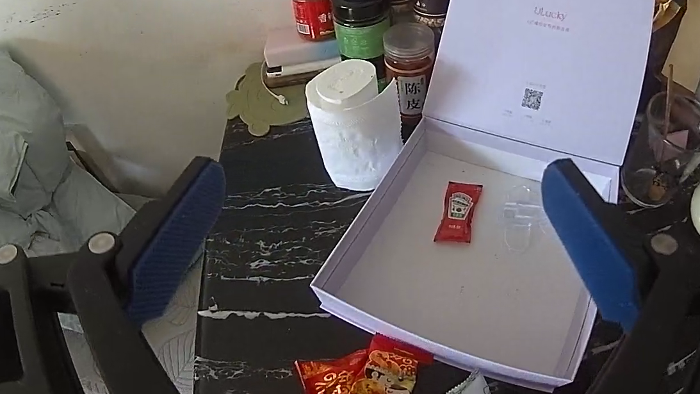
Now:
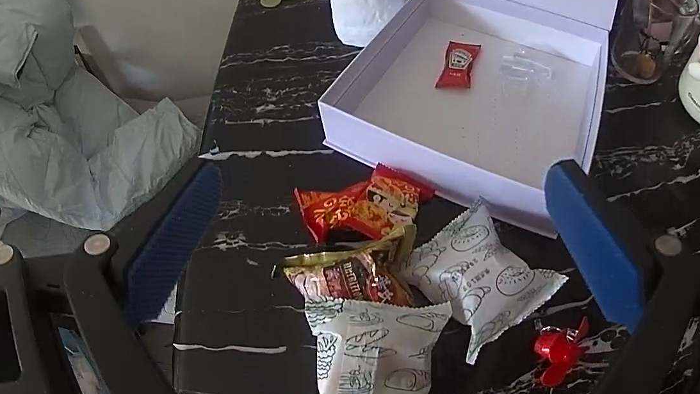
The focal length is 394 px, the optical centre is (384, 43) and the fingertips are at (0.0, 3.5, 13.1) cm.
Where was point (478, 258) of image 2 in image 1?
out of view
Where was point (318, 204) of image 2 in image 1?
[319, 376]
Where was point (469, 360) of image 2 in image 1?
out of view
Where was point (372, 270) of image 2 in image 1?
out of view
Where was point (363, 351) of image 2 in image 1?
out of view
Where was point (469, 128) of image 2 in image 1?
[468, 290]
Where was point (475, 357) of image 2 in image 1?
out of view
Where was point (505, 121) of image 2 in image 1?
[507, 278]
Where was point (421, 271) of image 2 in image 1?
out of view
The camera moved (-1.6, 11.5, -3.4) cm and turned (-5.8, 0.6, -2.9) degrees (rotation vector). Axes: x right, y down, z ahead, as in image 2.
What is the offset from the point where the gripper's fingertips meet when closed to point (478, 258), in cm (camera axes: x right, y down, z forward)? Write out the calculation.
In image 1: out of view, so can't triangulate
Estimated depth ≈ 22.4 cm
Right of the camera ≈ 6.1 cm
Down from the camera ≈ 14.0 cm
Offset = (right, down, depth) - fingertips = (6.1, 14.0, 22.4) - (0.0, 3.5, 13.1) = (6.1, 10.5, 9.3) cm
Between the fingers? no
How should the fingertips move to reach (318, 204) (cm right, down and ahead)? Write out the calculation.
In image 1: (319, 376)
Lens distortion: too large to triangulate
Estimated depth ≈ 28.8 cm
Right of the camera ≈ -5.2 cm
Down from the camera ≈ 12.6 cm
Offset = (right, down, depth) - fingertips = (-5.2, 12.6, 28.8) - (0.0, 3.5, 13.1) = (-5.2, 9.1, 15.7) cm
Between the fingers? no
